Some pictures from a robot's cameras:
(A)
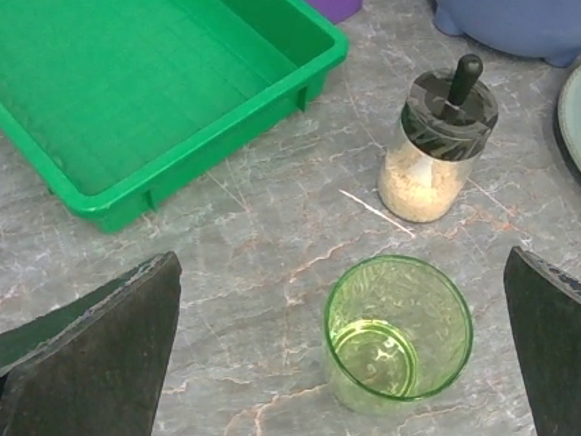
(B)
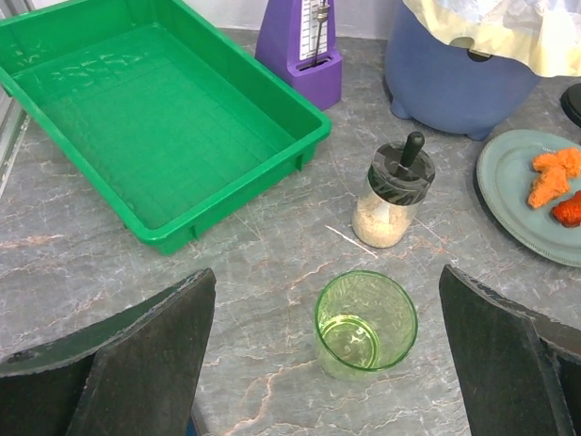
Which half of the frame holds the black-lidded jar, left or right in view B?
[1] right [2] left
1
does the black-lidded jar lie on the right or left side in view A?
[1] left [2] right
2
